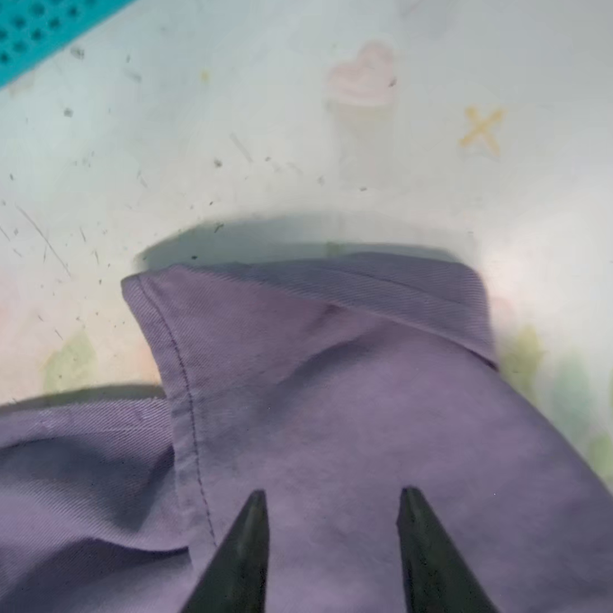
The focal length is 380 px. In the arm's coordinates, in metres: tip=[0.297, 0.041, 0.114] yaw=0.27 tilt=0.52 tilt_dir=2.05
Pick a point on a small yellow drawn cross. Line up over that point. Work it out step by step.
Small yellow drawn cross: at (479, 122)
Where the gripper would land: (343, 419)
Gap right in the image ≈ 0.070 m
Gap up in the image ≈ 0.135 m
Image right, in the arm's axes = (cos(yaw), sin(yaw)) = (cos(0.27), sin(0.27)) = (0.964, 0.267)
Image up, in the arm's axes = (-sin(yaw), cos(yaw)) = (-0.267, 0.964)
Move = gap right × image right + gap up × image up = 0.070 × (0.964, 0.267) + 0.135 × (-0.267, 0.964) = (0.031, 0.149) m
New position = tip + move = (0.297, 0.041) + (0.031, 0.149) = (0.328, 0.190) m
Length of the move = √(0.031² + 0.149²) = 0.152 m
Lined up before moving (within 0.02 m)? 0.152 ≥ 0.02, so no
